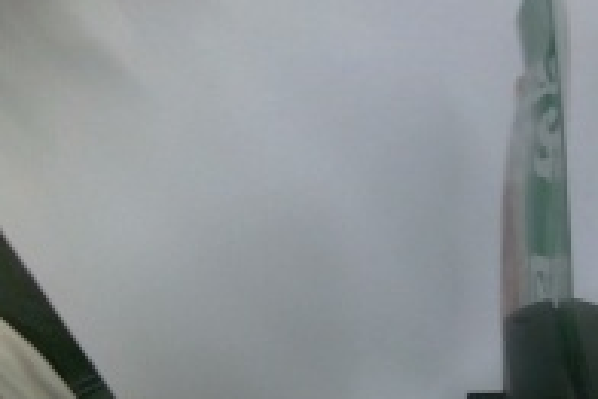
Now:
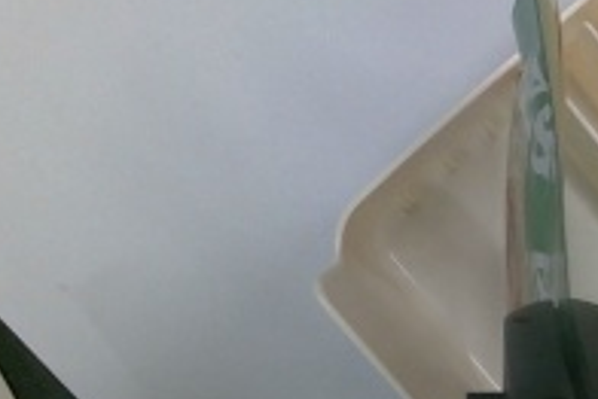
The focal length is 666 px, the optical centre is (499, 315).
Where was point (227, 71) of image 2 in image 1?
[387, 265]
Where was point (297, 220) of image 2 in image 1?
[426, 398]
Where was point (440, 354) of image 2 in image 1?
out of view
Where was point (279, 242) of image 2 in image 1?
out of view
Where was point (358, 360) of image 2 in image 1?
out of view
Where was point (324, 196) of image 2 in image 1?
[453, 381]
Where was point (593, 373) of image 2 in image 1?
on the gripper
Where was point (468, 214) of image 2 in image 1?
out of view
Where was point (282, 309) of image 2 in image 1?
out of view
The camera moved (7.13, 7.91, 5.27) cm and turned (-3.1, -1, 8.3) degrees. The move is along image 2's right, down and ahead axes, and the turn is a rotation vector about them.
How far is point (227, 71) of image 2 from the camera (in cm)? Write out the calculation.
In image 1: (387, 265)
Lens distortion: small
With the camera's turn undone = (387, 265) rotated by (3.1, 1, -8.3) degrees = (390, 245)
Parallax in y = 245 − 71 = 174 px
Pixels from centre = 245 − 315 = -70 px
Depth = (focal length × move down − pixels from centre × move ahead) / parallax = (666 × 7.91 − (-70) × 5.27) / 174 = (5268.06 − (-368.9)) / 174 = 5636.96 / 174 = 32.4 cm
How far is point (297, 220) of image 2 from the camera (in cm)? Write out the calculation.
In image 1: (426, 398)
Lens distortion: small
With the camera's turn undone = (426, 398) rotated by (3.1, 1, -8.3) degrees = (448, 370)
Parallax in x = 448 − 297 = 151 px
Pixels from centre = 448 − 499 = -51 px
Depth = (focal length × move right − pixels from centre × move ahead) / parallax = (666 × 7.13 − (-51) × 5.27) / 151 = (4748.58 − (-268.77)) / 151 = 5017.35 / 151 = 33.2 cm
